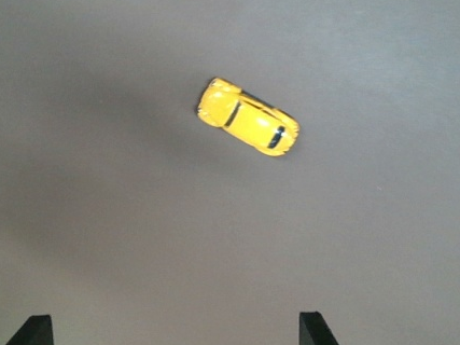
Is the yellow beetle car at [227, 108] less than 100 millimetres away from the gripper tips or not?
nope
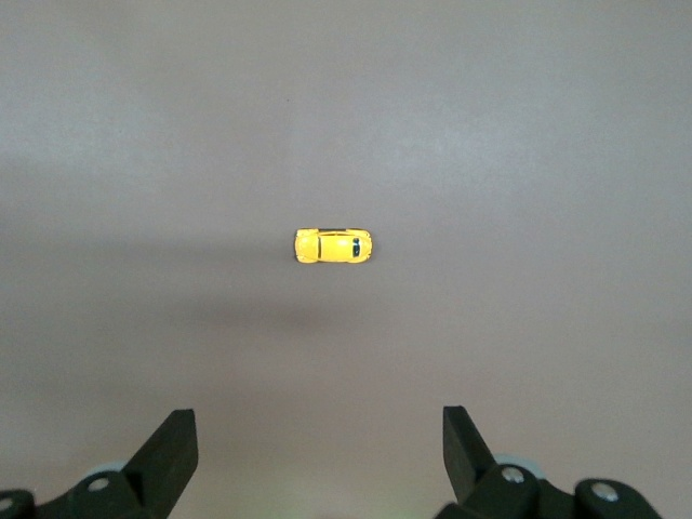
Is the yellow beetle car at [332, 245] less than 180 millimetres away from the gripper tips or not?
nope
